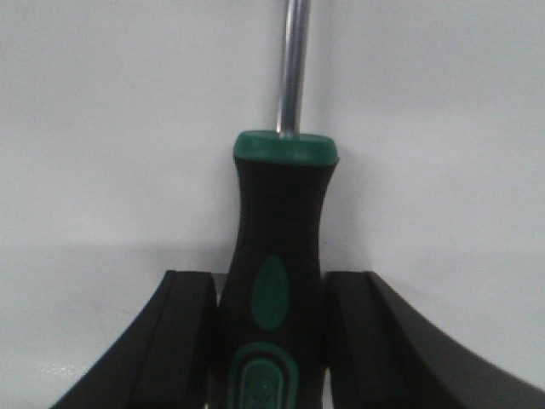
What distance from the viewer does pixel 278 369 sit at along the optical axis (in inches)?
3.84

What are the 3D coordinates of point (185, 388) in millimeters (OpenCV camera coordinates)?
(-14, 33, 70)

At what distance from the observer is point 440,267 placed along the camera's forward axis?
4.93 inches

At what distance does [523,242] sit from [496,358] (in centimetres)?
3.6

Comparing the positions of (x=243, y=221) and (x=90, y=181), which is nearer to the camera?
(x=243, y=221)

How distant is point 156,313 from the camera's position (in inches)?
3.53

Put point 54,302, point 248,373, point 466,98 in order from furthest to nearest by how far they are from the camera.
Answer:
point 54,302
point 466,98
point 248,373

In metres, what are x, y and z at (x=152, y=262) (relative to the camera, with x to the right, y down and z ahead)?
(-0.036, 0.022, 0.129)

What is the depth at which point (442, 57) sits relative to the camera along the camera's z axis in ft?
0.384

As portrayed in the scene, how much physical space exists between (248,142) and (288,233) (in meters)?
0.024

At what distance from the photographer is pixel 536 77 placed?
114 mm

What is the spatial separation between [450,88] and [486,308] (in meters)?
0.065

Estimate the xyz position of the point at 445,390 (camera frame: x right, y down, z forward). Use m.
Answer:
(0.025, 0.029, 0.062)

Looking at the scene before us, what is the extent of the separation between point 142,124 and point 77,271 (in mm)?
51

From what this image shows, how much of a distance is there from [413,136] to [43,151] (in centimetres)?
10.9

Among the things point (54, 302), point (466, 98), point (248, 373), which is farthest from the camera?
point (54, 302)

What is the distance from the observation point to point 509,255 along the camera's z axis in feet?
0.405

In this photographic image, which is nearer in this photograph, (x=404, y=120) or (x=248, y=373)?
(x=248, y=373)

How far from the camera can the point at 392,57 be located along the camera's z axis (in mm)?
117

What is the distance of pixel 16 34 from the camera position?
0.114 meters

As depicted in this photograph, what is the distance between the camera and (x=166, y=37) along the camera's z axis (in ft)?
0.380

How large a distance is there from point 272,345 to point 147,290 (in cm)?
5.4
